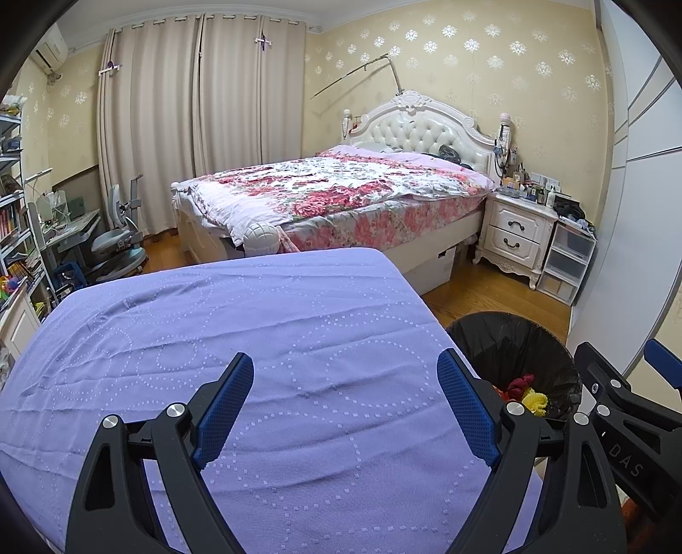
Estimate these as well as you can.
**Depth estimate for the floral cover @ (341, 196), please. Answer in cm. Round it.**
Approx. 85 centimeters

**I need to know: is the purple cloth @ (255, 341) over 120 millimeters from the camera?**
Yes

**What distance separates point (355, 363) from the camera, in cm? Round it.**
Approx. 26 centimeters

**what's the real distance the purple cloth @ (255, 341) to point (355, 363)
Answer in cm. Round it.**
Approx. 12 centimeters

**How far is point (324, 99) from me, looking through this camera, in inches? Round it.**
Approx. 110 inches

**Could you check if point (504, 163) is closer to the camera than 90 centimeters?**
No

